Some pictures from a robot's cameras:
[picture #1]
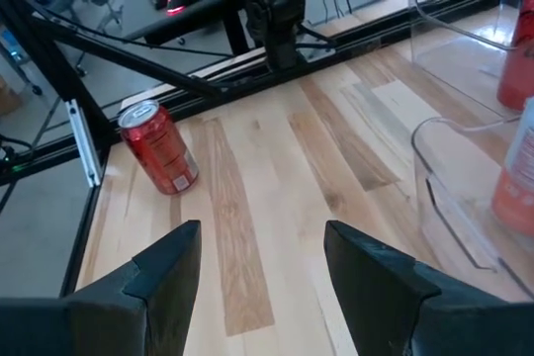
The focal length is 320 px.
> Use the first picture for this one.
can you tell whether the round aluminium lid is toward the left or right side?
left
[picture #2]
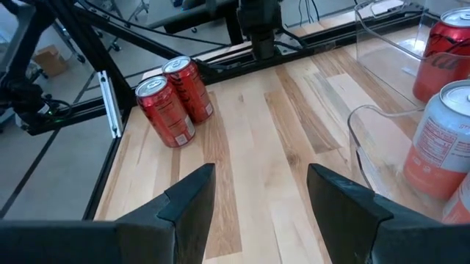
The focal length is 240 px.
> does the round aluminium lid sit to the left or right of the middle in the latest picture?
left
